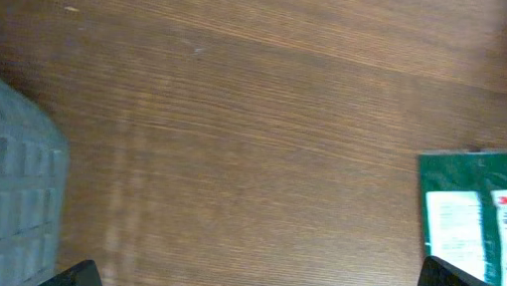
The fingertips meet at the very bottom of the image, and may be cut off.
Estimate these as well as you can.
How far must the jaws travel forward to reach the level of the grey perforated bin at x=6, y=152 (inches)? 4.5 in
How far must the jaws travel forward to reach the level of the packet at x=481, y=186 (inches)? 9.0 in
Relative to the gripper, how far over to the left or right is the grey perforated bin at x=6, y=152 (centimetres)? 16.3 cm to the left
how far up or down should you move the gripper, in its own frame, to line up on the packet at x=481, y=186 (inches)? 4.1 in down
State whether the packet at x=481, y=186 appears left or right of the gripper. right
